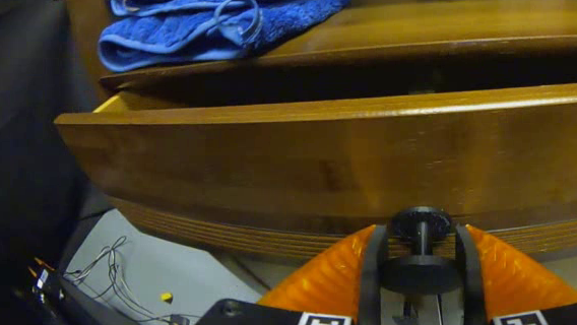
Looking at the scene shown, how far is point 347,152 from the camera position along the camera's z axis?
0.123 meters

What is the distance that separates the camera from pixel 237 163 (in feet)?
0.489

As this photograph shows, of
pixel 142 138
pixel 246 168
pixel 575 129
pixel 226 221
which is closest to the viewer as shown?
pixel 575 129

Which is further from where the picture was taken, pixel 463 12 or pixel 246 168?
pixel 463 12

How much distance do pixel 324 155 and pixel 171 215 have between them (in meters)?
0.136

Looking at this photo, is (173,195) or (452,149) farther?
(173,195)

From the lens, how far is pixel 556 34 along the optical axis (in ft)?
0.359

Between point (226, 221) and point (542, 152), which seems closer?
point (542, 152)

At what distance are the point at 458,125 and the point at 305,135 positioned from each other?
0.181ft

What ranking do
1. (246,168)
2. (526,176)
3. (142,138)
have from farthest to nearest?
1. (142,138)
2. (246,168)
3. (526,176)

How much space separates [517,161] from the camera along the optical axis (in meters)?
0.100

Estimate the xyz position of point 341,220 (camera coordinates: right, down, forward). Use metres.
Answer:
(0.023, 0.031, 0.152)

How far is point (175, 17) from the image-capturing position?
196 millimetres

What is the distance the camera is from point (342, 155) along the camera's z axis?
0.125 meters

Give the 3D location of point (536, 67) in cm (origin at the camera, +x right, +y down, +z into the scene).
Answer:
(12.0, -5.1, 12.4)

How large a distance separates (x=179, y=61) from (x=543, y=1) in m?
0.269

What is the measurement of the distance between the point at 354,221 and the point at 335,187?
0.025 meters

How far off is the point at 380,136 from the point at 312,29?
132 mm

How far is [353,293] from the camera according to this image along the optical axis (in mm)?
98

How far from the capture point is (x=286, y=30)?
190 millimetres

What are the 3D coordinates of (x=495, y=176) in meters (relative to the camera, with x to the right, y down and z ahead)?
(0.076, 0.009, 0.108)

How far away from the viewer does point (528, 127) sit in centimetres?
9.0

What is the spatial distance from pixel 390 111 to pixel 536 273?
0.081m
